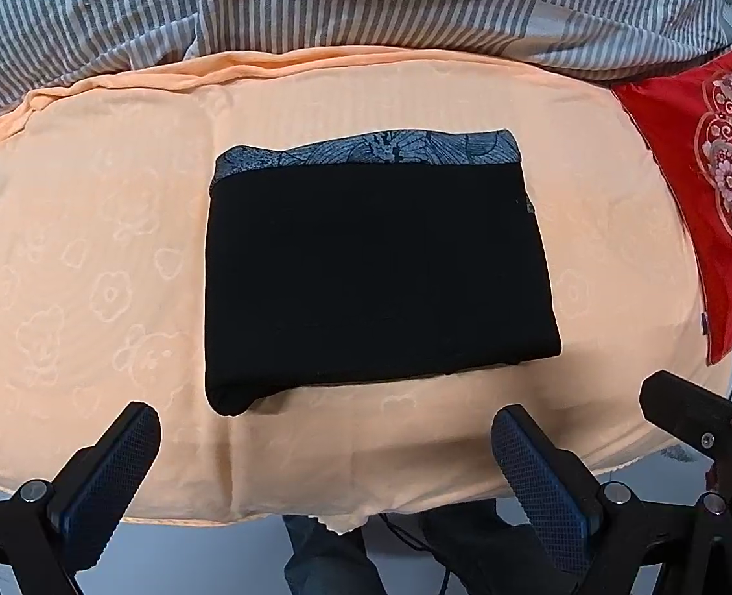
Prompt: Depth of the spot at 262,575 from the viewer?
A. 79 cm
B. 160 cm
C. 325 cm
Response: A

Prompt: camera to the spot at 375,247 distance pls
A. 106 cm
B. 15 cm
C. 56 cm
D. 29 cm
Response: D

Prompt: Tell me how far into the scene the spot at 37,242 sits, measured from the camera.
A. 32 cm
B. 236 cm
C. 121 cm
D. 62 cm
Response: A

